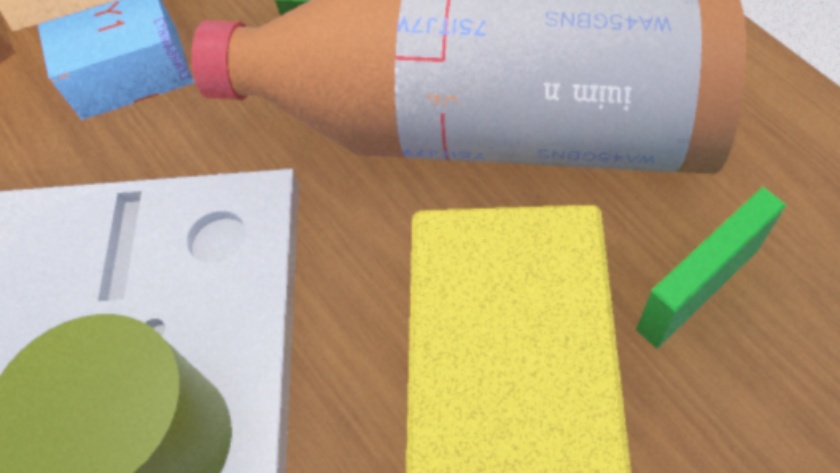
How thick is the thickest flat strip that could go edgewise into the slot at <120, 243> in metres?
0.009 m.

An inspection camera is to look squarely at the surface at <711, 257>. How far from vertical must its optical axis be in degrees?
0 deg.

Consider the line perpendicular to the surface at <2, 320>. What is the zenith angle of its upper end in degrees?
0 deg.

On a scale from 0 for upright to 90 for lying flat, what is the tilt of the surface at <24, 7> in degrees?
22 deg.

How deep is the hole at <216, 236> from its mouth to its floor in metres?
0.006 m.

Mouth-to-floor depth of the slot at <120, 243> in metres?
0.007 m.

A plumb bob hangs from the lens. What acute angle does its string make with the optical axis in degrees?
29 deg.

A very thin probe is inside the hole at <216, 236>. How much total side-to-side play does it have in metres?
0.022 m.

